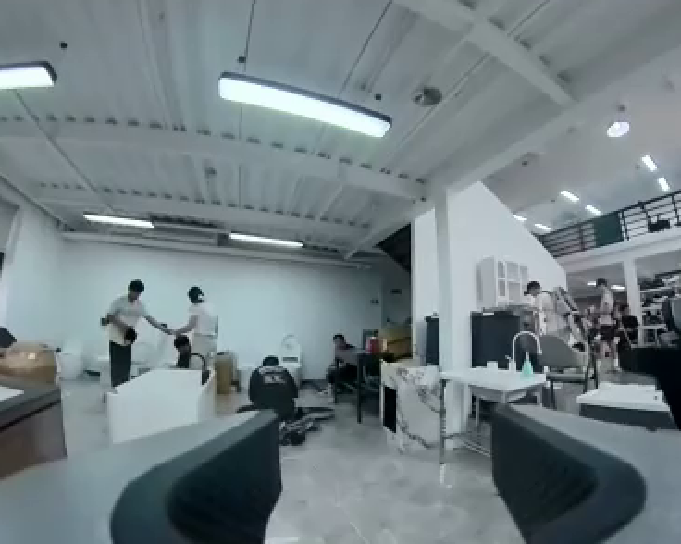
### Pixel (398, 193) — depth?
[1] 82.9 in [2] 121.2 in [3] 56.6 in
2

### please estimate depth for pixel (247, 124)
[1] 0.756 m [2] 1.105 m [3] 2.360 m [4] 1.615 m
3

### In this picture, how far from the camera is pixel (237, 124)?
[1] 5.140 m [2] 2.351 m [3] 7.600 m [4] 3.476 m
2

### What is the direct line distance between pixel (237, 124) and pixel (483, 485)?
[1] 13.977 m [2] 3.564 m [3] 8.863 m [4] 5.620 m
2

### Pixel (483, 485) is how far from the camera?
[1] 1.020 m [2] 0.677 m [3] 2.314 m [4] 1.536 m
4

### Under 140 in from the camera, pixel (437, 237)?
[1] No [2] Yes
2

